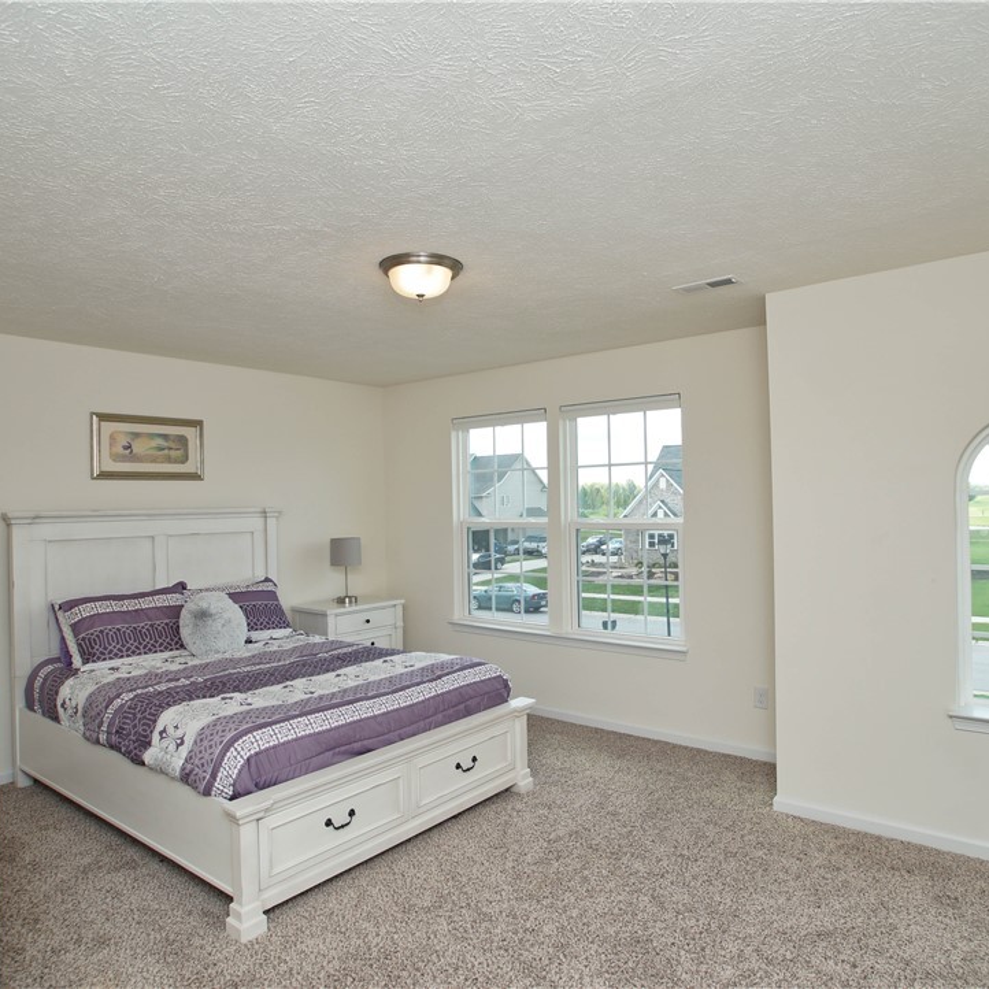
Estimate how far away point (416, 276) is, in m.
2.613
